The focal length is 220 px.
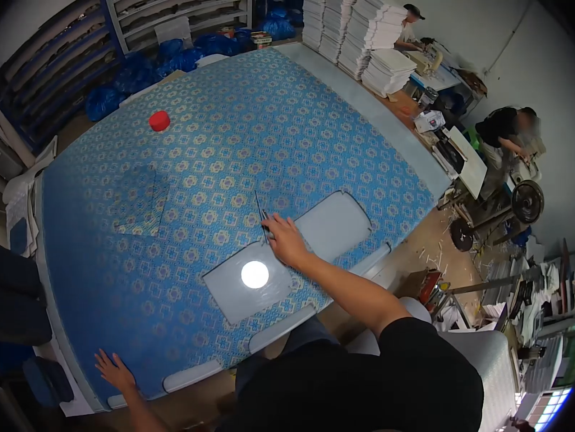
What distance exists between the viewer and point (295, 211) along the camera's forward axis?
65.5 centimetres

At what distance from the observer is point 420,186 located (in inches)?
29.12

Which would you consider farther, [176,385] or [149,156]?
[149,156]

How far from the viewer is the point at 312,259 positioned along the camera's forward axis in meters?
0.520

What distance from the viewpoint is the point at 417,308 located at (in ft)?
3.566

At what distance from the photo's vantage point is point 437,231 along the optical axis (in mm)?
1631

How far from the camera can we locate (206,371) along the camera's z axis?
0.469 m

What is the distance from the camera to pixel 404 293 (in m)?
1.276

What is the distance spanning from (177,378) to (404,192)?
0.967 meters

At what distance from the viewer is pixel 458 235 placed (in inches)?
62.85

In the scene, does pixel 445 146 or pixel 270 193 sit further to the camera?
pixel 445 146

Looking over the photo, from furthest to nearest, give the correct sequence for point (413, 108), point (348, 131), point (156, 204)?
point (413, 108) > point (348, 131) > point (156, 204)

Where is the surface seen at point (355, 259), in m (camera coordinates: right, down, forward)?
(0.204, 0.130, 0.630)

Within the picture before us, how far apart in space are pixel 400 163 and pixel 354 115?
27.7cm

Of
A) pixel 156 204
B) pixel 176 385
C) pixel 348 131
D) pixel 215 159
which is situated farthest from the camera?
pixel 348 131

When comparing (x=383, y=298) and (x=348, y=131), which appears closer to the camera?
(x=383, y=298)

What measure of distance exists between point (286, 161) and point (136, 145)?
598mm

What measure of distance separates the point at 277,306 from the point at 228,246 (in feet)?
0.708

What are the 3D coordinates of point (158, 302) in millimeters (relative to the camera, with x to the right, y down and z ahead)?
(-370, 250, 523)

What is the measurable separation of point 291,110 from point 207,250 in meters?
0.613

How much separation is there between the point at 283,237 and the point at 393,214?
0.399m

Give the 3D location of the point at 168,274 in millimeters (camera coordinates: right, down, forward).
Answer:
(-341, 171, 556)

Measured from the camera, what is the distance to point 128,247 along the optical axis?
0.563m
